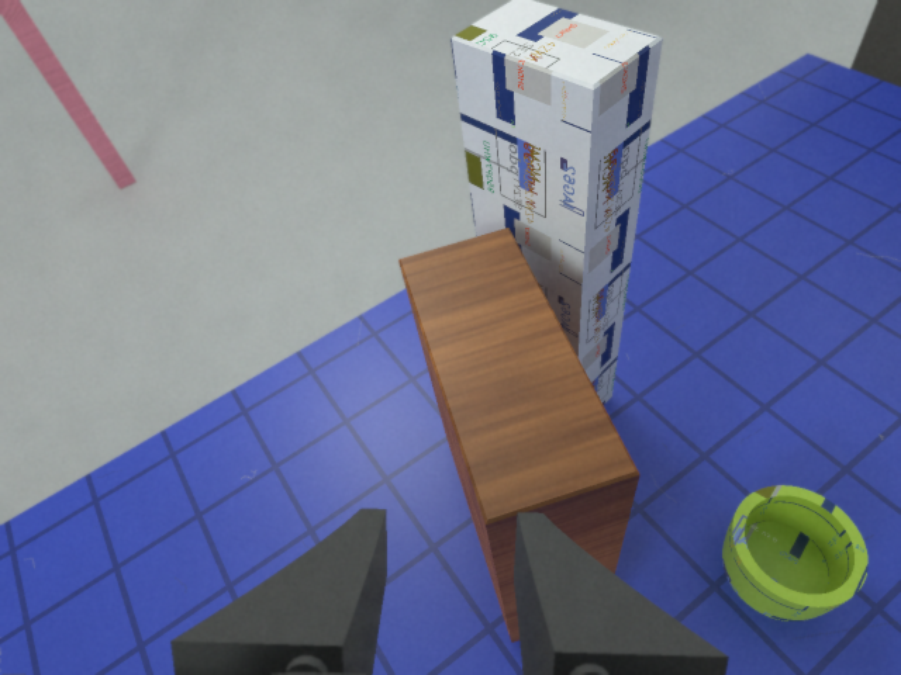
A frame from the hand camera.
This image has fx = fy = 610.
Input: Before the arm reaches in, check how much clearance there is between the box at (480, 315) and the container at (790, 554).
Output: about 4.9 cm
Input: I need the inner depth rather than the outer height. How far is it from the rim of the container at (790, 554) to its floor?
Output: about 2.3 cm
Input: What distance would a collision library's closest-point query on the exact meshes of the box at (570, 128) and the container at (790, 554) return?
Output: about 7.4 cm
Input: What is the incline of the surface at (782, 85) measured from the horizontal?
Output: about 0°
